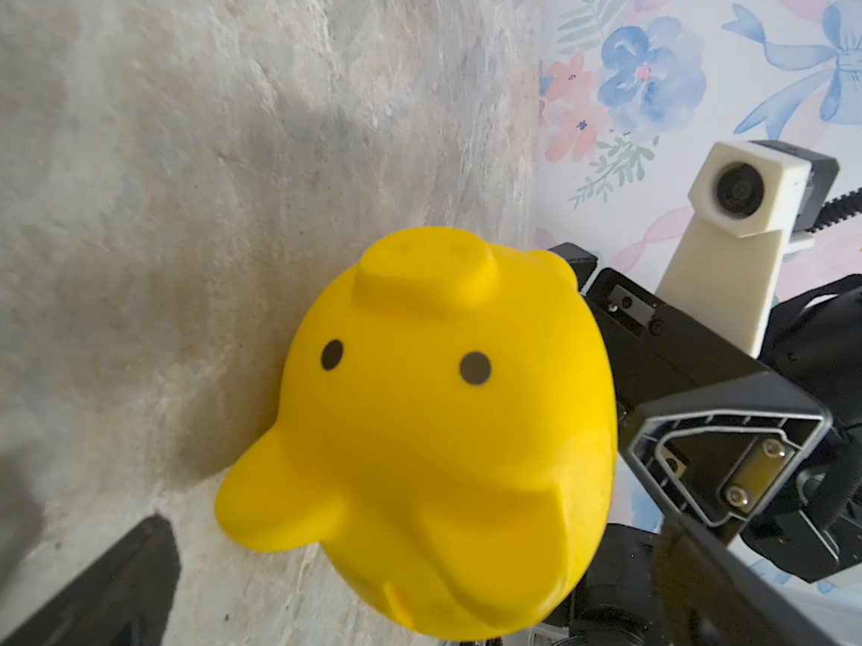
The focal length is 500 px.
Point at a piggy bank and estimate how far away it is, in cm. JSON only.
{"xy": [432, 458], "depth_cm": 10.5}
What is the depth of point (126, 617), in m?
0.08
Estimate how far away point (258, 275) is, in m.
0.15
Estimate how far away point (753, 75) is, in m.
0.63
